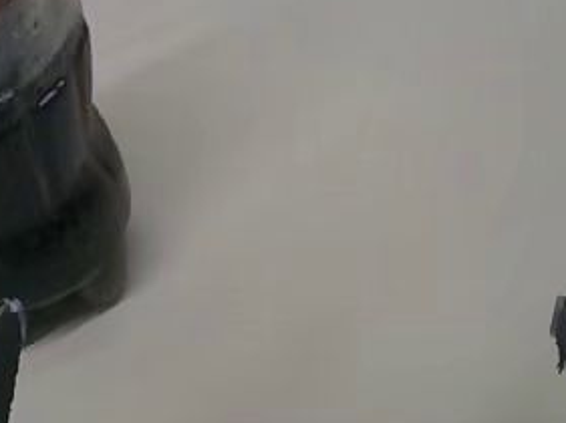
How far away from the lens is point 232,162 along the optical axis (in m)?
0.229

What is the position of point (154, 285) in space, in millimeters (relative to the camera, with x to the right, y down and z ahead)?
(-33, 19, 199)

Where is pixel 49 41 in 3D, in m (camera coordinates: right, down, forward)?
(-0.046, -0.033, 0.155)

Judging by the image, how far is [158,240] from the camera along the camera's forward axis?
210mm

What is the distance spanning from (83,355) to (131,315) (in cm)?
1.6

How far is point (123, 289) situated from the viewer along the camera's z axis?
19.8 cm

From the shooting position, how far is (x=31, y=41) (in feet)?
0.496

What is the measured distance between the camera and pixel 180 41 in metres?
0.273

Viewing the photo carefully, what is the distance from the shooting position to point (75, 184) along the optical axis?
0.584 feet

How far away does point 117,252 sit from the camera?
199 mm

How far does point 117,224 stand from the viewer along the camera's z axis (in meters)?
0.193

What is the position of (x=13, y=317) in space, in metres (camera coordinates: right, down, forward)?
(-0.033, 0.013, 0.095)

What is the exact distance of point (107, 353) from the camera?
18.4cm
